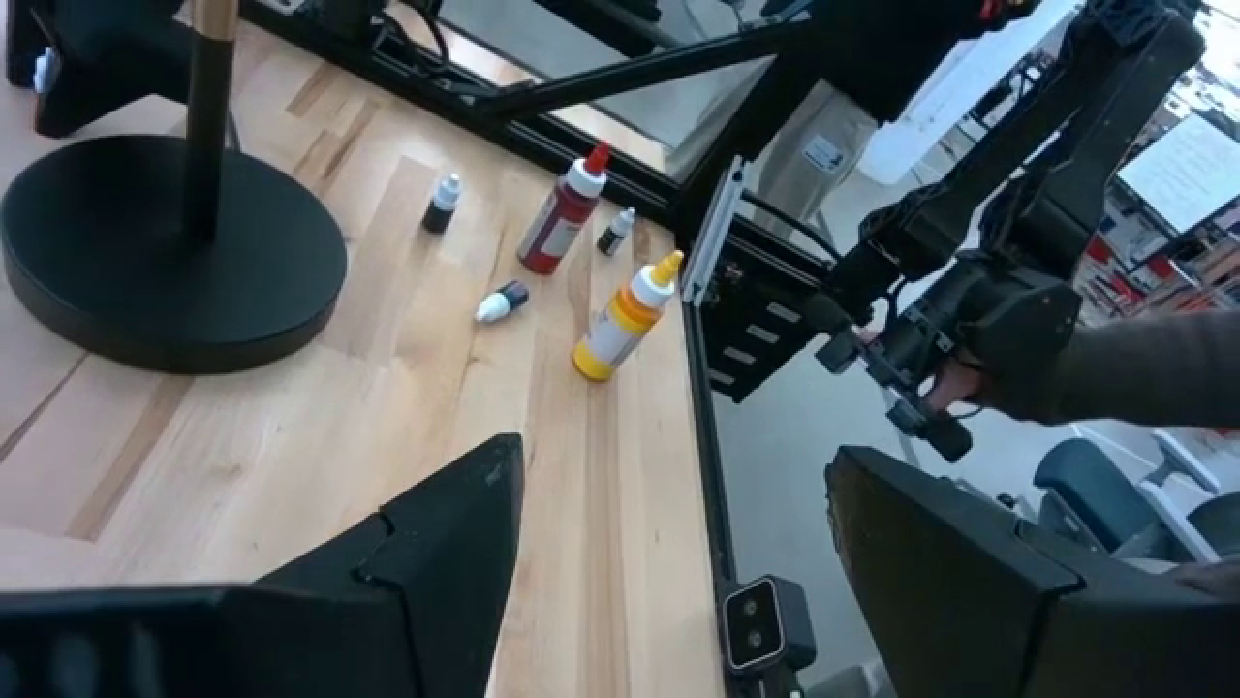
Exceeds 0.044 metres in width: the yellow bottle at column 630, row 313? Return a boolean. false
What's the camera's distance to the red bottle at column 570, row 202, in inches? about 18.3 inches
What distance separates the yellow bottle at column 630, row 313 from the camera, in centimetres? about 42.4 centimetres
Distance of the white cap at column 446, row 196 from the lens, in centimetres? about 45.8 centimetres
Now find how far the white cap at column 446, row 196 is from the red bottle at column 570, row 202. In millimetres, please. about 90 millimetres
